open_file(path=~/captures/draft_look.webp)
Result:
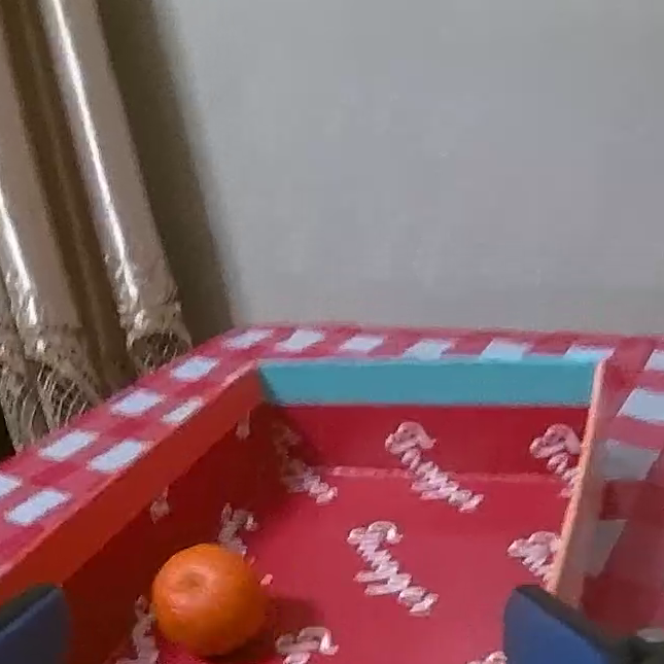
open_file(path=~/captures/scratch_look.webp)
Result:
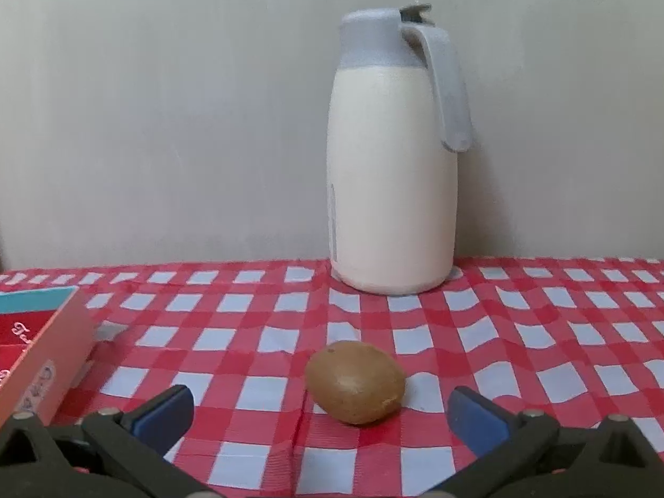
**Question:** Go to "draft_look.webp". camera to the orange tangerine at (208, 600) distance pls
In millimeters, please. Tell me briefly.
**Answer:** About 249 mm.

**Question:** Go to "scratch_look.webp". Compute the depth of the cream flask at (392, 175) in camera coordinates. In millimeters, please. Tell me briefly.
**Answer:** Maybe 311 mm.

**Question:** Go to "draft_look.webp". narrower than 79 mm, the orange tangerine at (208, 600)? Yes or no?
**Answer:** yes

